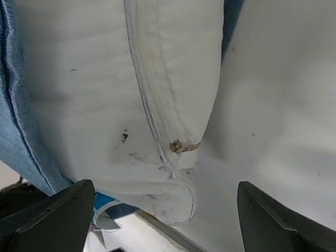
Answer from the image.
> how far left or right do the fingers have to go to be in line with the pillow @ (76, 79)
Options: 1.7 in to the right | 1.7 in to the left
1.7 in to the left
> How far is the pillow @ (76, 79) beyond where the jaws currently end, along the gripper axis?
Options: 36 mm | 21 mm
36 mm
